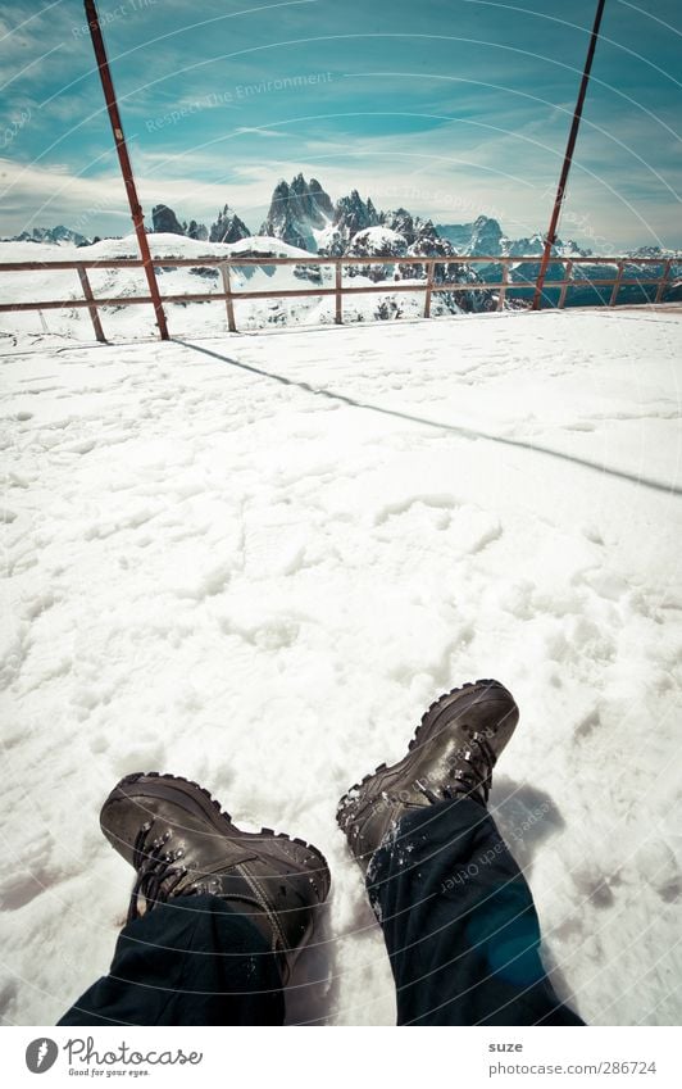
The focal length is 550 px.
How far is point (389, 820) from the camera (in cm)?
69.7
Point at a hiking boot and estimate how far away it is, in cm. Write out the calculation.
Position in the image: (213, 860)
Edges: (105, 803), (313, 913)
Size in pixels = √((313 - 105)² + (913 - 803)²) = 235 px
Real size ≈ 29.3 cm
Depth = focal length × real size / size in pixels = 550 × 29.3 / 235 = 68.6 cm
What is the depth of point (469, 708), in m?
0.781
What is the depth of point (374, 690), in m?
0.880
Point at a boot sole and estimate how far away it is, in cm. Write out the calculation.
Position in the image: (221, 817)
Edges: (126, 776), (328, 869)
Size in pixels = √((328 - 126)² + (869 - 776)²) = 222 px
Real size ≈ 29.6 cm
Depth = focal length × real size / size in pixels = 550 × 29.6 / 222 = 73.3 cm
